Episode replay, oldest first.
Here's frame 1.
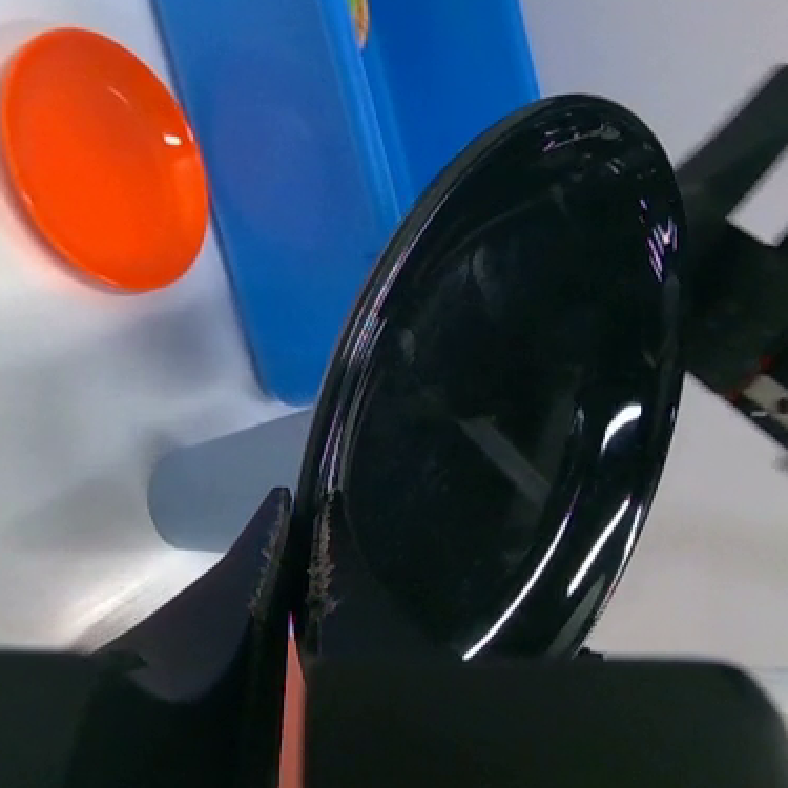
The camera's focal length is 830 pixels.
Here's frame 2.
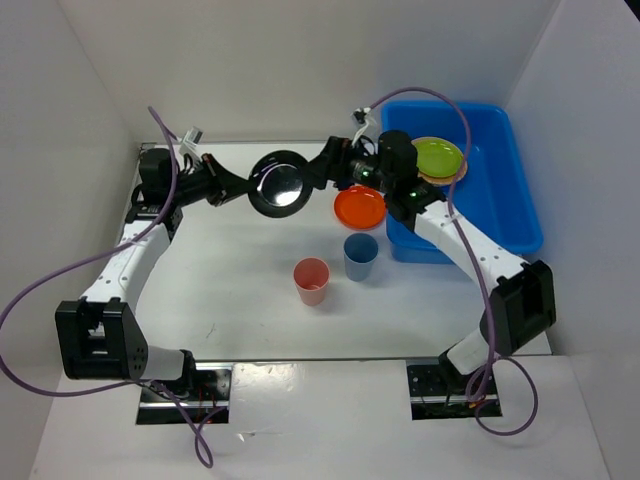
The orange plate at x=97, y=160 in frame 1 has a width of 15.1 cm.
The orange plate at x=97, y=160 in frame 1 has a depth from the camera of 47.5 cm.
